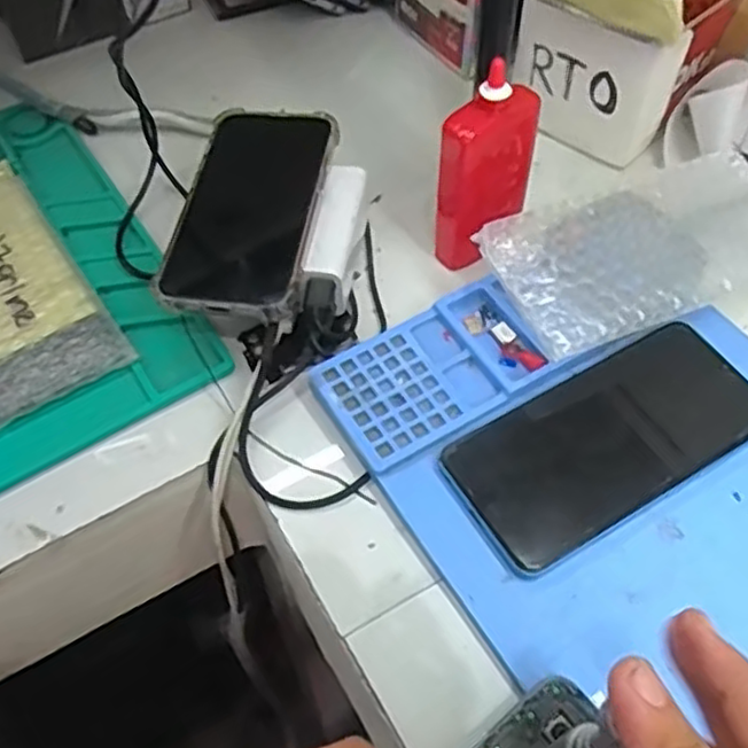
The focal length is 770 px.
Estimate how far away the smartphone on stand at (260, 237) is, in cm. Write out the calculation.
Opposite edges: (231, 111), (231, 335)
Physical size ≈ 13.1 cm
Apparent size = 335 - 111 = 224 px
Depth = focal length * physical size / apparent size = 770 * 13.1 / 224 = 45.0 cm
